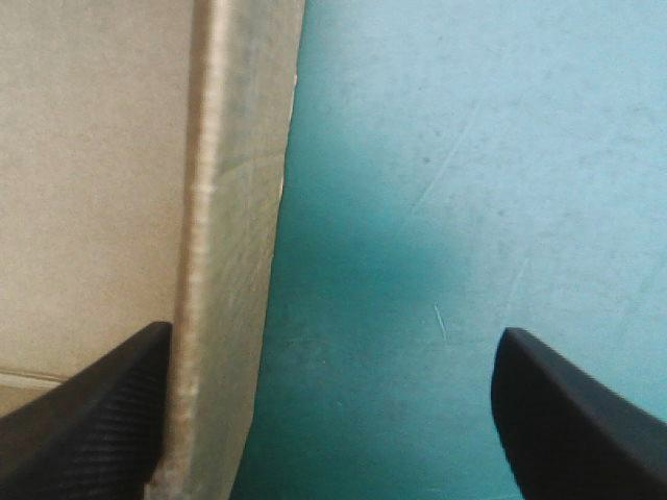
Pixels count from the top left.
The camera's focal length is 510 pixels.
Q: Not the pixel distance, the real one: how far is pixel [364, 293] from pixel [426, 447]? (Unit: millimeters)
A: approx 62 millimeters
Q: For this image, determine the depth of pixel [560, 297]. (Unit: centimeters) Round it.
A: 18 centimeters or so.
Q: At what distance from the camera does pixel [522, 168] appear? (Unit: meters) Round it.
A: It's 0.17 meters away.
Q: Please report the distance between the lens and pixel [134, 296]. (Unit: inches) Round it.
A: About 7 inches from the camera.
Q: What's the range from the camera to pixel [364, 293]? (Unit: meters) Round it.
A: Its depth is about 0.18 meters.
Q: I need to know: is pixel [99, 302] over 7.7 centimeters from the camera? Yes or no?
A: Yes.
